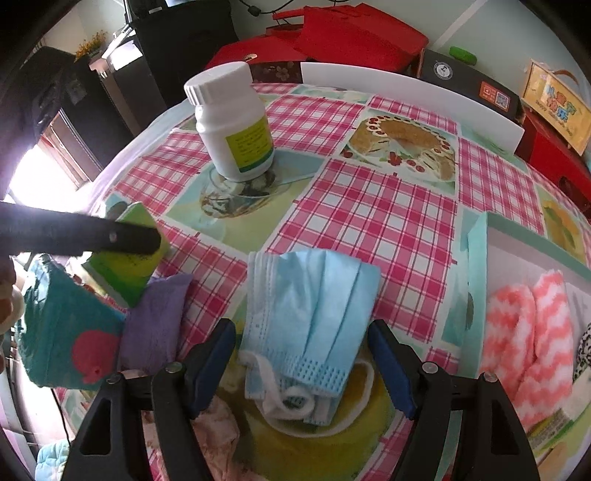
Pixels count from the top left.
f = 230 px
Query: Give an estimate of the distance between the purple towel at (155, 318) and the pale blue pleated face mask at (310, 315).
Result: 10.3 centimetres.
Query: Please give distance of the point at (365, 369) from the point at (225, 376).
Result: 8.1 centimetres.
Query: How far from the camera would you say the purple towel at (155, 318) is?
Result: 12.5 centimetres.
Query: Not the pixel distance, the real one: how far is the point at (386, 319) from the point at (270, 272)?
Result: 7.2 centimetres.
